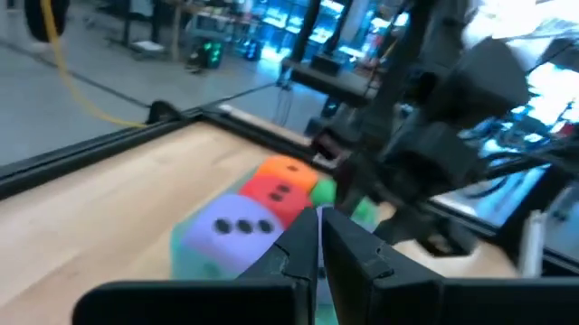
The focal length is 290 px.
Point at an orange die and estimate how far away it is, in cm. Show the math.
Pixel: (284, 167)
Opposite edges: (263, 163), (317, 181)
Size in pixels = sqrt((317 - 263)^2 + (181 - 163)^2) = 57 px
Actual size: about 8.1 cm
Distance = focal length * actual size / size in pixels = 290 * 8.1 / 57 = 41.2 cm
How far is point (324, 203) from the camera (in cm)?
38.9
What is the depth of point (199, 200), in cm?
42.5
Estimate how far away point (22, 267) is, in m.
0.257
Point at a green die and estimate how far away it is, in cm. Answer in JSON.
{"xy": [322, 194], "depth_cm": 39.7}
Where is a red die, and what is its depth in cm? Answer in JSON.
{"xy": [274, 192], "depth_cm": 34.9}
